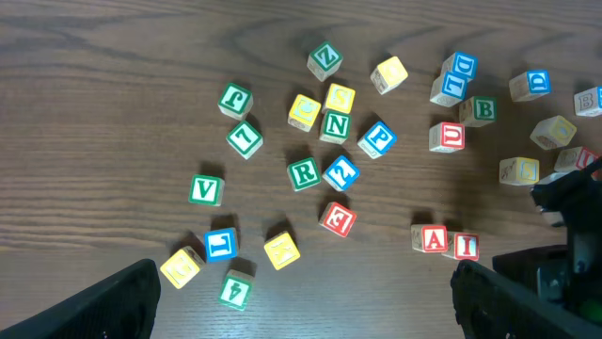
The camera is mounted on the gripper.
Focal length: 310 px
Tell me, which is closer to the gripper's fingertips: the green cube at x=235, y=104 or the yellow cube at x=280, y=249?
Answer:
yellow cube
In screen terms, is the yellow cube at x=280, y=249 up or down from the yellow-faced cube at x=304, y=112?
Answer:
down
